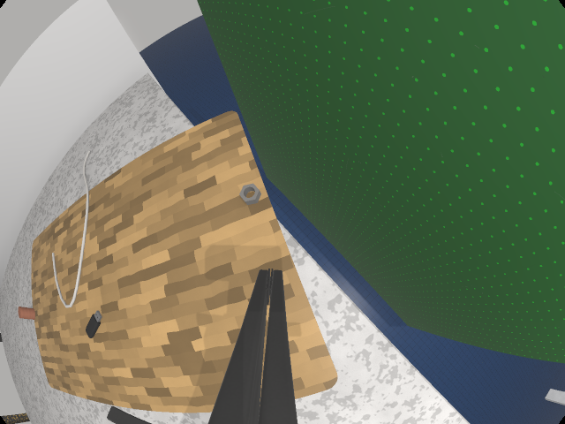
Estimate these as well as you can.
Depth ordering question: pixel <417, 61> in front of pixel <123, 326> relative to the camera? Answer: yep
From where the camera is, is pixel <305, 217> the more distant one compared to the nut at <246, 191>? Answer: yep
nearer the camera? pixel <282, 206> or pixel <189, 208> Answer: pixel <189, 208>
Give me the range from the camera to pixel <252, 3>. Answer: 0.250m
